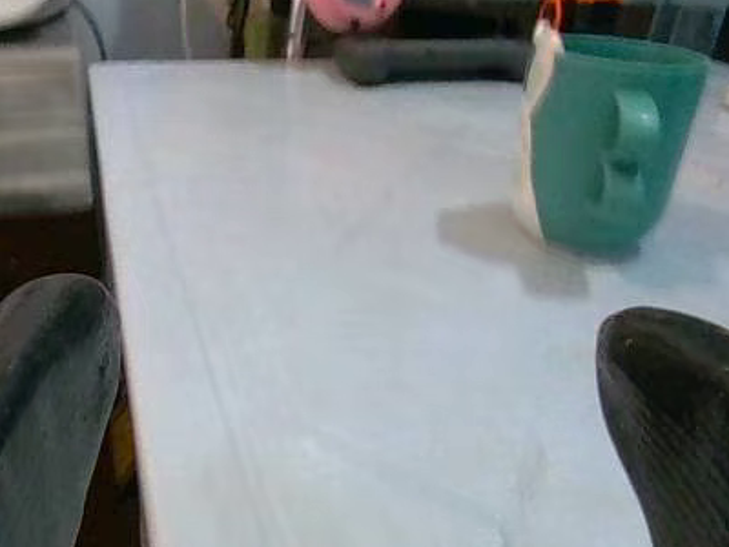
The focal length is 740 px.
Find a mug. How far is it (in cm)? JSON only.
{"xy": [598, 139], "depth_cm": 33.0}
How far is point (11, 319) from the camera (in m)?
0.08
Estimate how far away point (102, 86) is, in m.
0.64
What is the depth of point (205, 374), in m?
0.27
